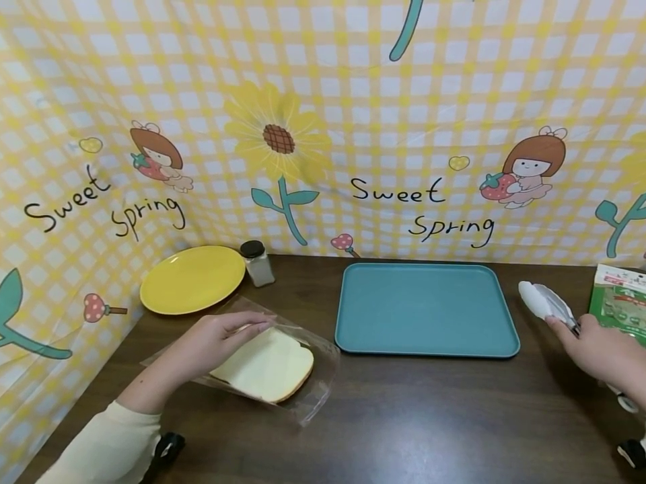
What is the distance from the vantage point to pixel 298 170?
0.591m

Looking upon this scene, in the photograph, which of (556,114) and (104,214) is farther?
(104,214)

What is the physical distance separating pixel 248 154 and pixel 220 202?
0.122 meters

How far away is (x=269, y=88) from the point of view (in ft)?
1.553

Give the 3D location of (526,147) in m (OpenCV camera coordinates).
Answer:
(0.310, -0.160, 0.467)

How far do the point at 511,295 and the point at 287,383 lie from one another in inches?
16.96

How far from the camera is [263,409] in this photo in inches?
19.45

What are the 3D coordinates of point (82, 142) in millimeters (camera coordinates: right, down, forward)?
(-397, -185, 599)

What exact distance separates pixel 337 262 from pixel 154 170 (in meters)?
0.406

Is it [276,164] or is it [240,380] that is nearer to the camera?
[240,380]

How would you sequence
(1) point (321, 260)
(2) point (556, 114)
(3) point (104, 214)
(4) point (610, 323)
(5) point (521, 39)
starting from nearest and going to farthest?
(5) point (521, 39) < (2) point (556, 114) < (4) point (610, 323) < (3) point (104, 214) < (1) point (321, 260)

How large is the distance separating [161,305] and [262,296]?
179 mm

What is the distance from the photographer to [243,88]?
0.497 m

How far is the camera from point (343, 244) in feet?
2.324

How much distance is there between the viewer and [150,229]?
737 mm

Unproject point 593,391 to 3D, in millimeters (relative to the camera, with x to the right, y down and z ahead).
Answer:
(403, 248, 446)

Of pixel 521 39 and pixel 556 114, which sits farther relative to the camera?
pixel 556 114

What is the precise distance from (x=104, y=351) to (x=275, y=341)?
0.291 metres

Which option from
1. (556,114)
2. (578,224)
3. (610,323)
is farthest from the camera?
(578,224)

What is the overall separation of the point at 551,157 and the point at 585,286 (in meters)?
0.310

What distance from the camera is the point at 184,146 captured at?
1.882ft

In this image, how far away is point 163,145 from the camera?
1.890 ft

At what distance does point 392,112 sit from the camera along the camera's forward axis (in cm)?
45.0
